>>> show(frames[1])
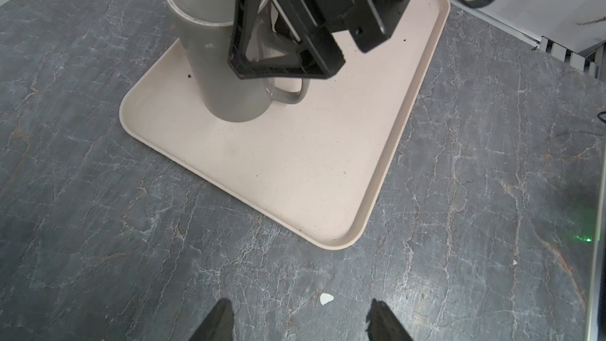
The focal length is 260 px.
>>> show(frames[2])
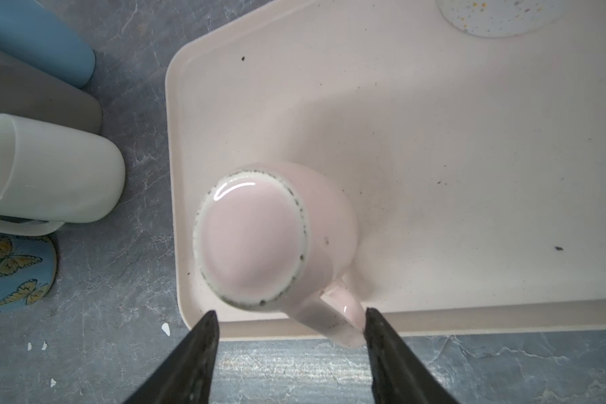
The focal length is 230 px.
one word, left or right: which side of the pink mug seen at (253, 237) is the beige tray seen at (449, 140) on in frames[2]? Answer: right
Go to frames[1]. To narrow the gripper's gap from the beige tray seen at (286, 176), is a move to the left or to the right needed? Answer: left
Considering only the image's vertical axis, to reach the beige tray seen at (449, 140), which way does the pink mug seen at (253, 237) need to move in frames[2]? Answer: up
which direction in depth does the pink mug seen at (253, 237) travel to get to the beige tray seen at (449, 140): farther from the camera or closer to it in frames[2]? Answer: farther
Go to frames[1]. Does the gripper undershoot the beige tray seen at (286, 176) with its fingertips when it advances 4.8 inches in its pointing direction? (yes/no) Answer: yes
